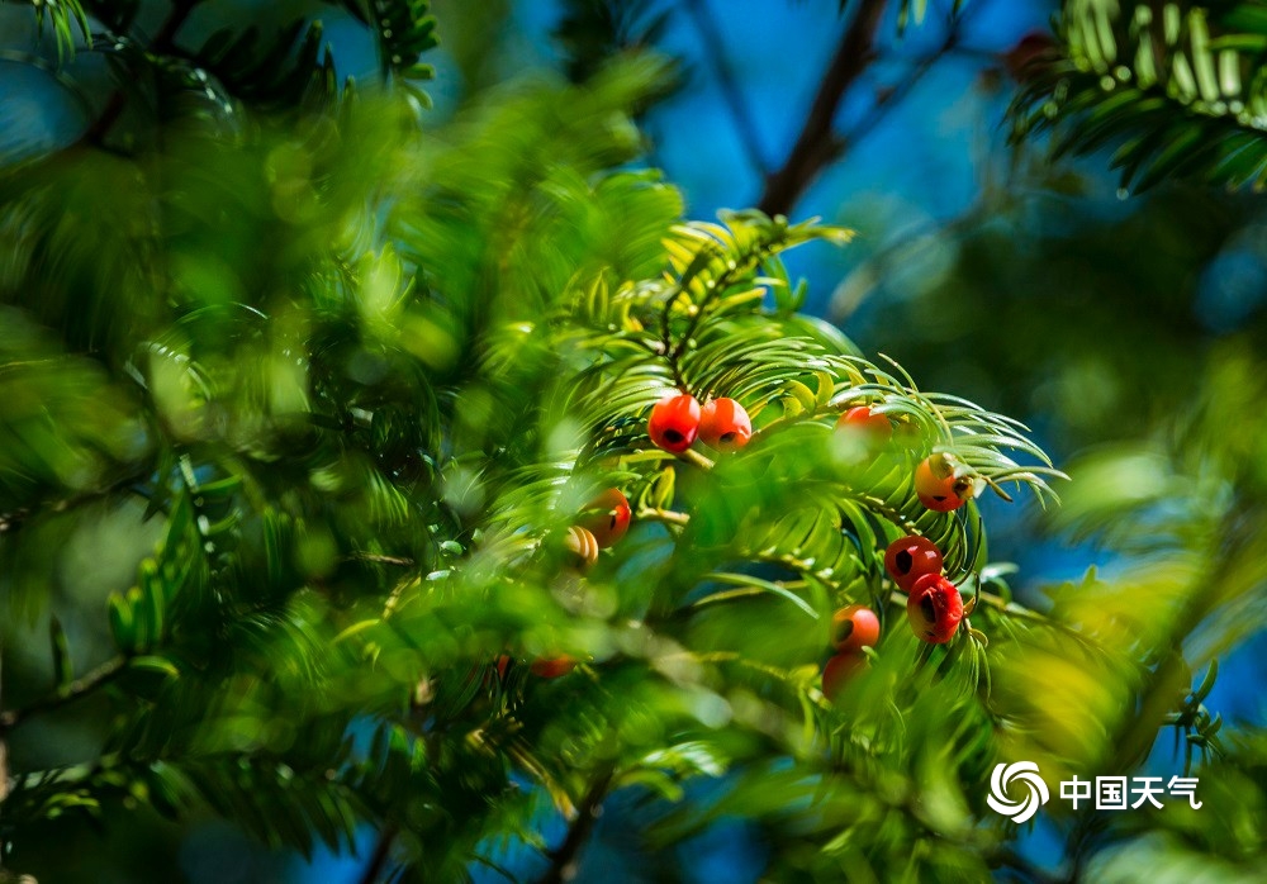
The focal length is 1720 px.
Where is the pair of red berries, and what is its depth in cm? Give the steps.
Pixel: (925, 588)
Endpoints: (902, 537), (947, 641)
Span in the image = sqrt((947 - 902)^2 + (641 - 537)^2) = 113 px
Physical span: about 2.1 cm
Depth = focal length * physical span / span in the image = 1720 * 2.1 / 113 = 32.0 cm
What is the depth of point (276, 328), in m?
0.344
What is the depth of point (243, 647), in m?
0.342
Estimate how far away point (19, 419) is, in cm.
34.7
